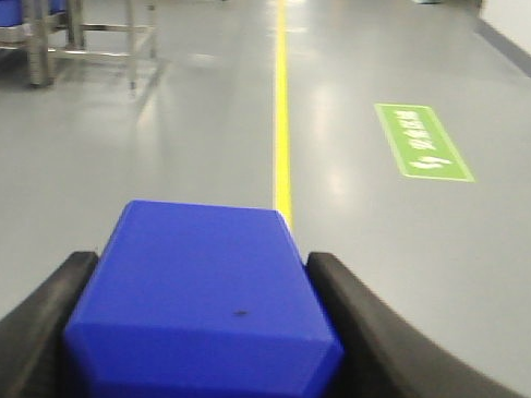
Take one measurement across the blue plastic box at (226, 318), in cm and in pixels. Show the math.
True size: about 4.4 cm
Edges: (70, 318), (327, 318)
Size in the image = 327 - 70 = 257 px
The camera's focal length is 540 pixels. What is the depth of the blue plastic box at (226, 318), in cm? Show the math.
Distance = focal length * true size / size in the image = 540 * 4.4 / 257 = 9.2 cm
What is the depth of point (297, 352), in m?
0.088
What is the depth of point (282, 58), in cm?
345.3
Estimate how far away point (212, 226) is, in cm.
13.4
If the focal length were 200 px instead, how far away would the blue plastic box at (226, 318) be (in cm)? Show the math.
Distance = focal length * true size / size in the image = 200 * 4.4 / 257 = 3.4 cm
